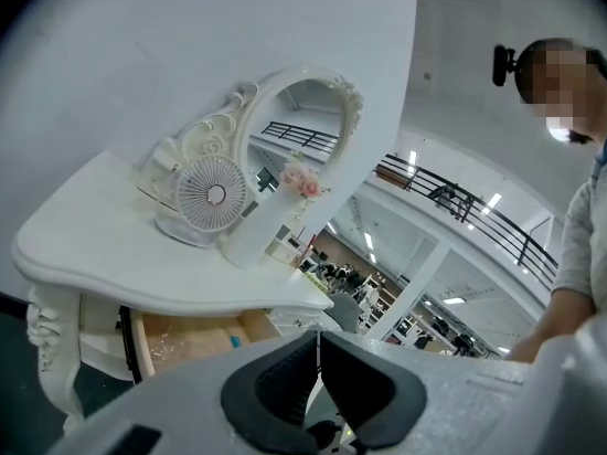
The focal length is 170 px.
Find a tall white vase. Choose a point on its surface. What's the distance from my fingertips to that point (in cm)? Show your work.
Where the fingertips would meet: pixel (329, 327), depth ≈ 11.0 cm
Tall white vase: pixel (255, 233), depth ≈ 38.8 cm
Forward = object depth - fingertip depth = 38.8 - 11.0 = 27.8 cm
Right of the fingertips ≈ -15.9 cm
Down from the fingertips ≈ -9.5 cm
Total distance = √(forward² + right² + down²) = √(27.8² + (-15.9)² + (-9.5)²) = 33.4 cm
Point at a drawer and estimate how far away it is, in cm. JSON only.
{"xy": [189, 345], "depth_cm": 25.0}
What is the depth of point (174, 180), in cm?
21.7
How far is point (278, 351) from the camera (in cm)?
7.4
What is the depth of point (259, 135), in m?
5.432
